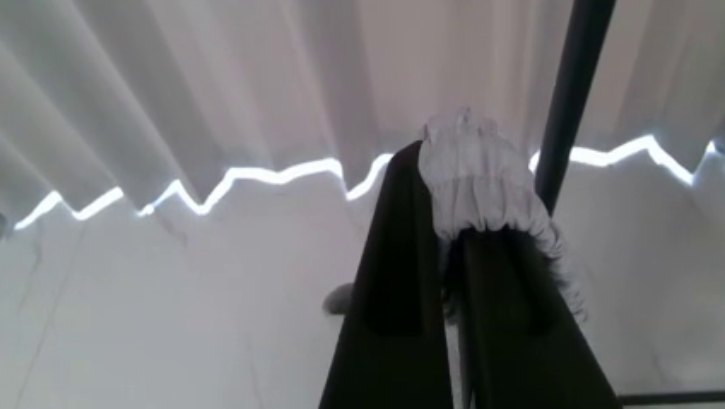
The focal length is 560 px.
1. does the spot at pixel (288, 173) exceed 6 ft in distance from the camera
nope
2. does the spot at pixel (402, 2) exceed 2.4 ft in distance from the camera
yep
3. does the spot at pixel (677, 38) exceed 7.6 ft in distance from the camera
nope
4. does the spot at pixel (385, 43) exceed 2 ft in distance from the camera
yep
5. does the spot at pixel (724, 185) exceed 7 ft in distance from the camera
nope
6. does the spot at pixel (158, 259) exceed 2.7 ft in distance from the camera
yep
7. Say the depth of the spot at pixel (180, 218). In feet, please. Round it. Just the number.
4
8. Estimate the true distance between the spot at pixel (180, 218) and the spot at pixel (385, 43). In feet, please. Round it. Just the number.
2
